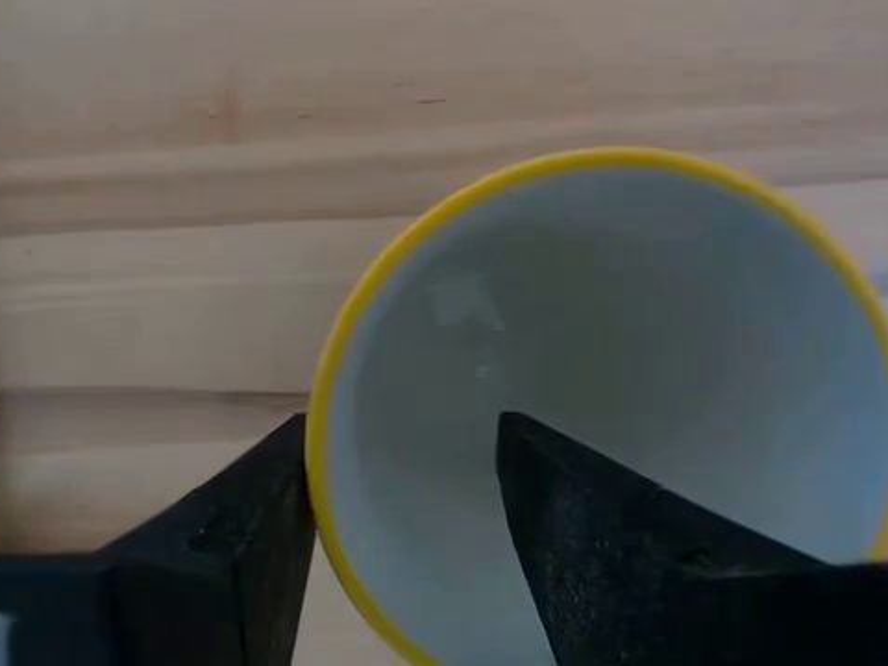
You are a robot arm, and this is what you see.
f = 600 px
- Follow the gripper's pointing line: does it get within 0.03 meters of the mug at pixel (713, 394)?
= no
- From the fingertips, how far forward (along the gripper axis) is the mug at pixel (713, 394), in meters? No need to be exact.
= 0.02
